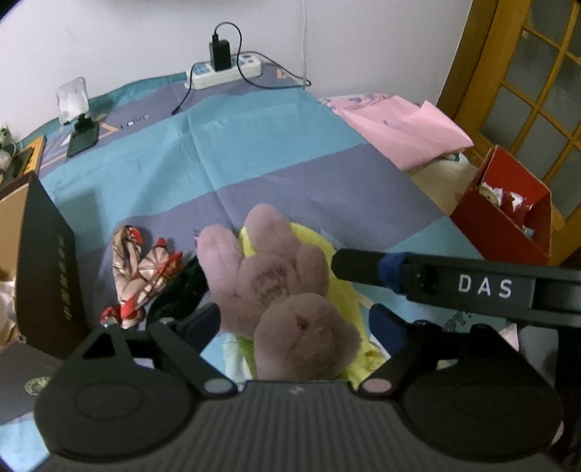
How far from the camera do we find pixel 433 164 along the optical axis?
0.583m

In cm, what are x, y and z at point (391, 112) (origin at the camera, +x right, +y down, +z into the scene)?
(25.3, -35.3, 65.1)

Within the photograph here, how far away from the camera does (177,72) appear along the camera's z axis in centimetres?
49.2

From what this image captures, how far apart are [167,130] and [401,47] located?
85.9cm

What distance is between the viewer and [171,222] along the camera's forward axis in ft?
0.921

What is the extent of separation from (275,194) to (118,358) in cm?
27.2

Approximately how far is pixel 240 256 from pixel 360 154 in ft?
0.852

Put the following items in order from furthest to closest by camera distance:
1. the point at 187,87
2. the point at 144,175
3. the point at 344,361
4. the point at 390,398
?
1. the point at 187,87
2. the point at 144,175
3. the point at 344,361
4. the point at 390,398

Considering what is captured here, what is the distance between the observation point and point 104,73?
1.261ft

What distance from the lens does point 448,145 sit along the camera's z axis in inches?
21.41

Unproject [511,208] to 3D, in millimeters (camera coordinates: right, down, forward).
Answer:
(407, -61, 399)

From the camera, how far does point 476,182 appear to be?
37.8 cm

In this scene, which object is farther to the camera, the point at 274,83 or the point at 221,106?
the point at 274,83

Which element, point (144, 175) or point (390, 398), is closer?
point (390, 398)

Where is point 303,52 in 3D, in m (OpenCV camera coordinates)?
(0.012, -0.522, 0.616)

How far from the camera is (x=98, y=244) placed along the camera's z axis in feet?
0.833

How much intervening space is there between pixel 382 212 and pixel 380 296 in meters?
0.112

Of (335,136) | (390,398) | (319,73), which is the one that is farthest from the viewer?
(319,73)

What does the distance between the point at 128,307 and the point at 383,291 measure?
0.240 m

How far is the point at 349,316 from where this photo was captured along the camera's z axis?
214 millimetres

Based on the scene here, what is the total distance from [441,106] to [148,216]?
139.2 cm

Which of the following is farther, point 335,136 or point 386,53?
point 386,53

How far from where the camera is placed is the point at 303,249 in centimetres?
20.2
